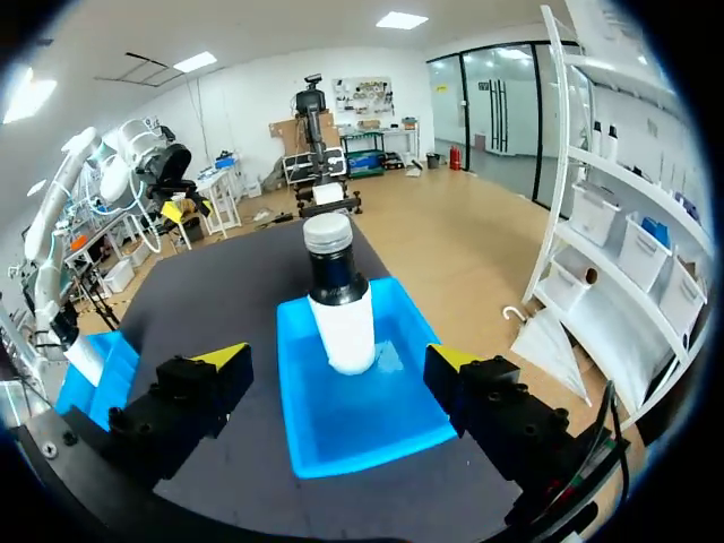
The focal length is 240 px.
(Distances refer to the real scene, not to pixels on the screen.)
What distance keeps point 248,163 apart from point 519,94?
4.511 metres

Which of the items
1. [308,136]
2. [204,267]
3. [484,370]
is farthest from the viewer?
[308,136]

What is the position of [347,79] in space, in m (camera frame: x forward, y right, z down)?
(3.360, -0.019, -3.331)

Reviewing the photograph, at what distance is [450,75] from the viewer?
3.117 m

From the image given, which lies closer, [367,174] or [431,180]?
[431,180]

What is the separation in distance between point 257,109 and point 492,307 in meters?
4.285

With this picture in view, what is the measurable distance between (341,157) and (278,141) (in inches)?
48.70

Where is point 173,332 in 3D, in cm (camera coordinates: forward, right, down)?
(37.7, -35.6, 13.7)

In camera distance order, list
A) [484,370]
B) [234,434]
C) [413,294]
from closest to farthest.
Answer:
1. [484,370]
2. [234,434]
3. [413,294]

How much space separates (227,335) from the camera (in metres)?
0.371

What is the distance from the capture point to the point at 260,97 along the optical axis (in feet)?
10.328

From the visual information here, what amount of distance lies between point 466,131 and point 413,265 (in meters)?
3.328

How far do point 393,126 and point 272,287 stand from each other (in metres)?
4.596

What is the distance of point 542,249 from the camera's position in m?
0.994

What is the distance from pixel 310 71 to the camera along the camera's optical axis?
312.4 centimetres

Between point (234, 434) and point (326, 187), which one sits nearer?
point (234, 434)

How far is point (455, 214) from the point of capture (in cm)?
234.2

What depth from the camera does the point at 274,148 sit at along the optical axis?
3685mm

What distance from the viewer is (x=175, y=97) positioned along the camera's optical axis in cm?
258.4

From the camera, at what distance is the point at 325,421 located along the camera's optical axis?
237 mm

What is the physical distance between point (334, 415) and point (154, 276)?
0.678m

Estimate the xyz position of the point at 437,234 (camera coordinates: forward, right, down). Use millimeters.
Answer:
(2046, 794, -271)

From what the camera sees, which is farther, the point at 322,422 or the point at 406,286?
the point at 406,286
